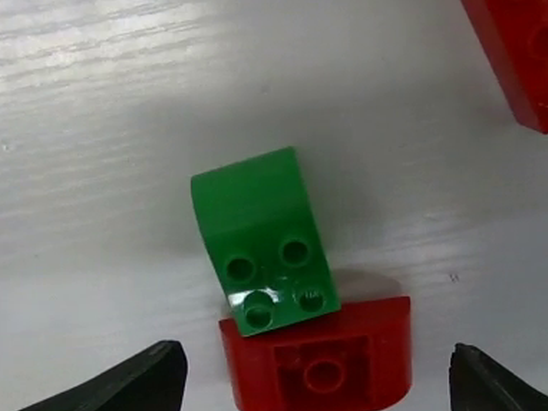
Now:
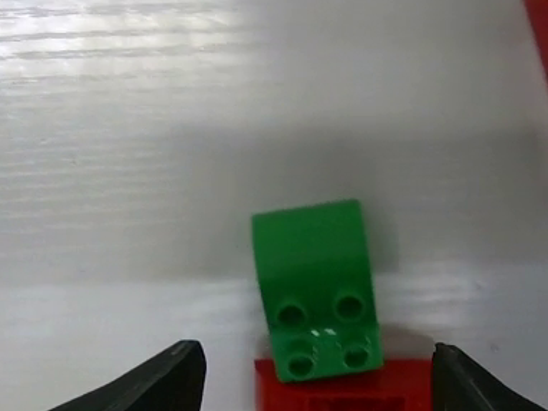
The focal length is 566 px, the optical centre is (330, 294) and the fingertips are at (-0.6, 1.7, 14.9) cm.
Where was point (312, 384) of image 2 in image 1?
[273, 334]
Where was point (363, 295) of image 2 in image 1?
[307, 239]
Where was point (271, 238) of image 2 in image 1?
[210, 196]
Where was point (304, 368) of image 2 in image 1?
[263, 319]
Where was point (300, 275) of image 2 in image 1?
[243, 228]
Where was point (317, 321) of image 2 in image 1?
[266, 270]
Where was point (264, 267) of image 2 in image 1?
[206, 225]
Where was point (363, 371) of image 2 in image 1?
[321, 315]
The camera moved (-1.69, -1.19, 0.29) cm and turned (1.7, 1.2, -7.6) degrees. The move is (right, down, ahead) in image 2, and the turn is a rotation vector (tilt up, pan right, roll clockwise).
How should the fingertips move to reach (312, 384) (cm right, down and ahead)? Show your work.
Same point in image 1: (273, 334)
Lens distortion: small
With the camera's turn undone = (273, 334) rotated by (-1.7, -1.2, 7.6) degrees = (255, 342)
Parallax in x = 255 - 312 = -57 px
Pixels from centre = 255 - 330 = -75 px
Depth = (focal length * move right - pixels from centre * move ahead) / parallax = (566 * (-1.69) - (-75) * 0.29) / (-57) = (-956.54 - (-21.75)) / (-57) = -934.79 / (-57) = 16.4 cm
Right of the camera = (x - centre x) * depth / focal length = (312 - 330) * 16.4 / 566 = -0.5 cm
Down from the camera = (y - centre y) * depth / focal length = (384 - 294) * 16.4 / 566 = 2.6 cm
Offset = (right, down, depth) - fingertips = (-0.5, 2.6, 16.4) - (-0.6, 1.7, 14.9) = (0.1, 0.9, 1.5) cm
Would closing now pinch that exact spot? maybe
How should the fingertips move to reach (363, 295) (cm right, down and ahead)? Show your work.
Same point in image 1: (307, 239)
Lens distortion: small
With the camera's turn undone = (307, 239) rotated by (-1.7, -1.2, 7.6) degrees = (302, 252)
Parallax in x = 302 - 363 = -61 px
Pixels from centre = 302 - 330 = -28 px
Depth = (focal length * move right - pixels from centre * move ahead) / parallax = (566 * (-1.69) - (-28) * 0.29) / (-61) = (-956.54 - (-8.12)) / (-61) = -948.42 / (-61) = 15.5 cm
Right of the camera = (x - centre x) * depth / focal length = (363 - 330) * 15.5 / 566 = 0.9 cm
Down from the camera = (y - centre y) * depth / focal length = (295 - 294) * 15.5 / 566 = 0.0 cm
Offset = (right, down, depth) - fingertips = (0.9, 0.0, 15.5) - (-0.6, 1.7, 14.9) = (1.5, -1.7, 0.6) cm
Would closing now pinch that exact spot? no
